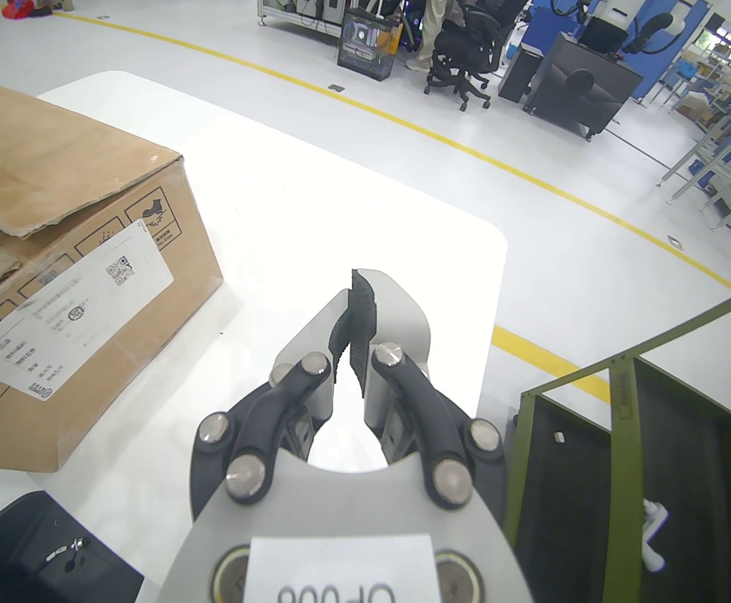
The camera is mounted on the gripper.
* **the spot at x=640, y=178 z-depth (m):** 2.36
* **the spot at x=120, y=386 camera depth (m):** 0.25
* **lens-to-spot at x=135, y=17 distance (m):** 2.50
